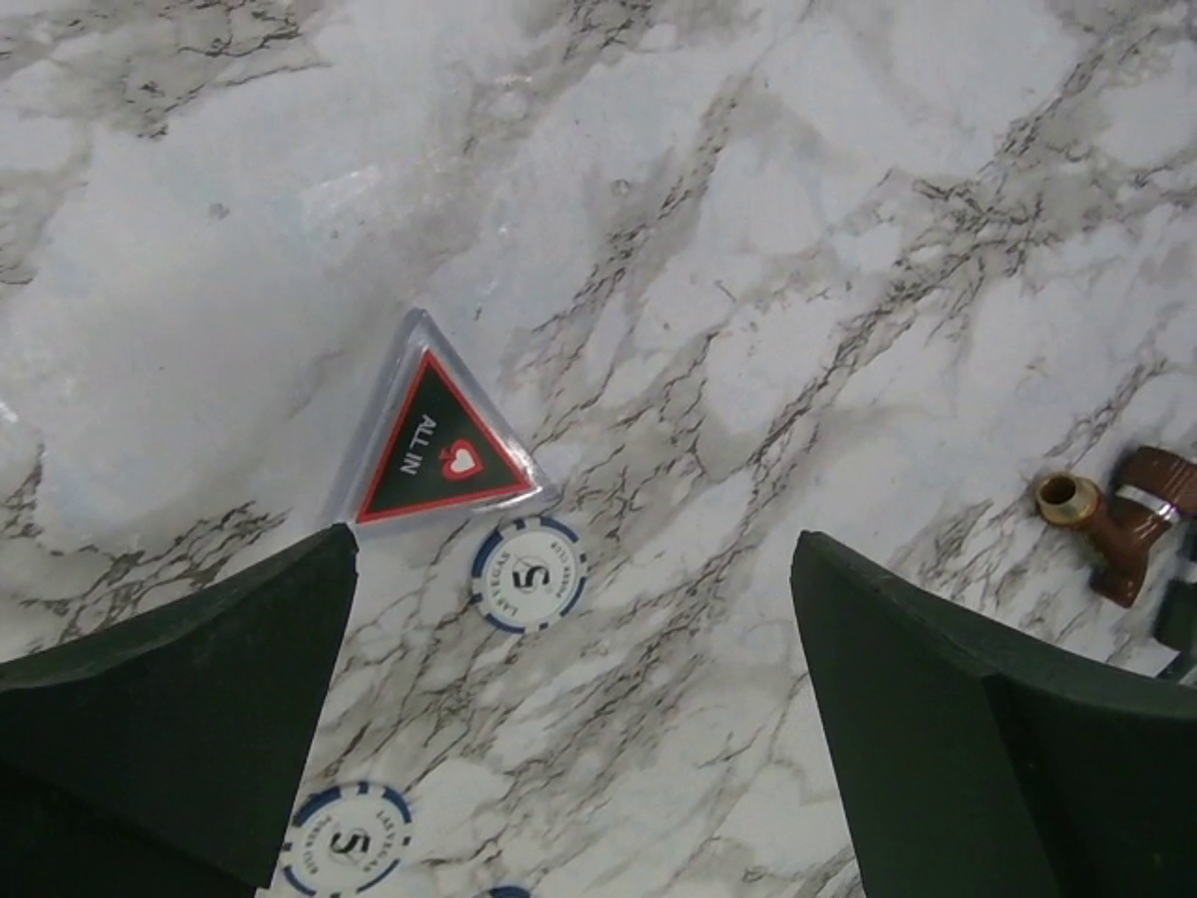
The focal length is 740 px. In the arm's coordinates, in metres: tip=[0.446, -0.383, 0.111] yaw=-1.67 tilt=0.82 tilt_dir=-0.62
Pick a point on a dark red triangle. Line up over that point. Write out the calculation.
Dark red triangle: pixel (446, 459)
Going straight down, the gripper lands at: (459, 478)
Gap right in the picture ~ -0.004 m
Gap up in the picture ~ 0.006 m
Picture right, in the arm's axes = (cos(yaw), sin(yaw)) = (cos(-1.67), sin(-1.67)) = (-0.099, -0.995)
Picture up, in the arm's axes = (-sin(yaw), cos(yaw)) = (0.995, -0.099)
Move = gap right * picture right + gap up * picture up = -0.004 * (-0.099, -0.995) + 0.006 * (0.995, -0.099) = (0.006, 0.003) m
Target = tip + move = (0.446, -0.383) + (0.006, 0.003) = (0.452, -0.380) m
Distance to move = sqrt(0.006**2 + 0.003**2) = 0.007 m
Lined up before the move (within 0.02 m)? 0.007 < 0.02, so yes
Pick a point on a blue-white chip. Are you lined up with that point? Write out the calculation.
Blue-white chip: pixel (530, 565)
Going straight down, the gripper lands at: (459, 478)
Gap right in the picture ~ 0.024 m
Gap up in the picture ~ -0.034 m
Picture right, in the arm's axes = (cos(yaw), sin(yaw)) = (cos(-1.67), sin(-1.67)) = (-0.099, -0.995)
Picture up, in the arm's axes = (-sin(yaw), cos(yaw)) = (0.995, -0.099)
Move = gap right * picture right + gap up * picture up = 0.024 * (-0.099, -0.995) + (-0.034) * (0.995, -0.099) = (-0.036, -0.021) m
Target = tip + move = (0.446, -0.383) + (-0.036, -0.021) = (0.410, -0.404) m
Distance to move = sqrt((-0.036)**2 + (-0.021)**2) = 0.042 m
Lined up (within 0.02 m)? 0.042 >= 0.02, so no
